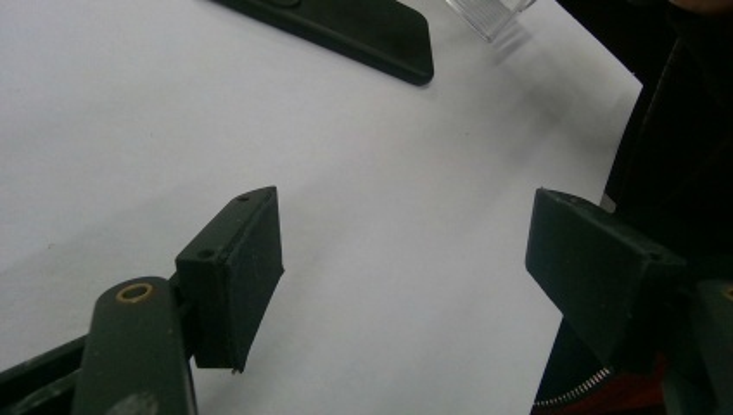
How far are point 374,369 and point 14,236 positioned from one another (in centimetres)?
13.5

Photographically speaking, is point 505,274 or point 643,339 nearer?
point 643,339

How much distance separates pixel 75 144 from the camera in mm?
143

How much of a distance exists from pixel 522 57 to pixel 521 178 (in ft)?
0.530

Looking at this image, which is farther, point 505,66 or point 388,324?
point 505,66

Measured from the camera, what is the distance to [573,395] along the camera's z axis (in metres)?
0.219

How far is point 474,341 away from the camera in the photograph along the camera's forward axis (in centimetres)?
18.3

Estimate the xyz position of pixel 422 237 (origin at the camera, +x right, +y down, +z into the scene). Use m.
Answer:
(0.030, 0.016, 0.199)

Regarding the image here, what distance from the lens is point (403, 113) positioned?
0.787 feet

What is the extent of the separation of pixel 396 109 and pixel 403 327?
13.5 cm

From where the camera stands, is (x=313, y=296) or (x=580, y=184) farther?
(x=580, y=184)

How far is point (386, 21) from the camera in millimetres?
265

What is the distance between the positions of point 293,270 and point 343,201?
4.5cm

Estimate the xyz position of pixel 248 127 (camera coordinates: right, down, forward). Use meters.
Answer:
(-0.058, -0.039, 0.182)

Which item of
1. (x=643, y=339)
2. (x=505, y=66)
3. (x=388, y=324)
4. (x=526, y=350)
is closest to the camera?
(x=643, y=339)

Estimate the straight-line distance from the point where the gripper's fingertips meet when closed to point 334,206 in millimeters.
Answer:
76

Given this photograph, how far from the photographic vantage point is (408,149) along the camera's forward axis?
22.6cm

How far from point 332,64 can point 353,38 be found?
2.2 cm

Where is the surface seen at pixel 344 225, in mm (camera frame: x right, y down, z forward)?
(-10, 9, 180)

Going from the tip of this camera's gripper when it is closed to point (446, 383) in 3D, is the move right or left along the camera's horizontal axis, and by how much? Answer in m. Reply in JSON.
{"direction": "right", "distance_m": 0.026}

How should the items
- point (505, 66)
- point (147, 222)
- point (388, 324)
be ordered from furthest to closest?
point (505, 66) → point (388, 324) → point (147, 222)

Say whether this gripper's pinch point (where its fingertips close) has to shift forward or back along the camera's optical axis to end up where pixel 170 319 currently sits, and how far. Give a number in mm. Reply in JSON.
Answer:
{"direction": "back", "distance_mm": 55}

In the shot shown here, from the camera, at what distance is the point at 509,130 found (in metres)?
0.287

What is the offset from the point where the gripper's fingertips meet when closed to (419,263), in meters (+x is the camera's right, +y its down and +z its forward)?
(0.017, 0.026, 0.078)

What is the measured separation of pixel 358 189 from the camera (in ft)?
0.638

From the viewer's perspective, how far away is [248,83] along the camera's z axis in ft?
0.637

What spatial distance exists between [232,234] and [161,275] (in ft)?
0.275
